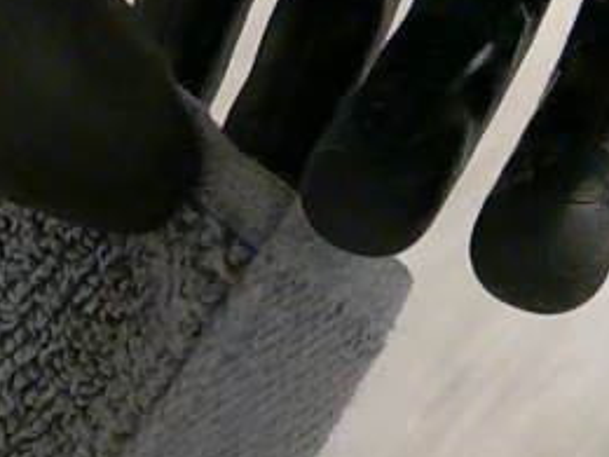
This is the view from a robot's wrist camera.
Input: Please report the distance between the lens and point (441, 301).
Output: Approximately 22.4in
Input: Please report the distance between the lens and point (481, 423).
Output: Approximately 21.5in
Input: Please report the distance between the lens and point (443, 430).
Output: Approximately 21.4in
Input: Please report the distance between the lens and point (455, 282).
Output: Approximately 22.5in
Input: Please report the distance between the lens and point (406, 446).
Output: Approximately 21.1in
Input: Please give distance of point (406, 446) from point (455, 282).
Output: Approximately 4.2in
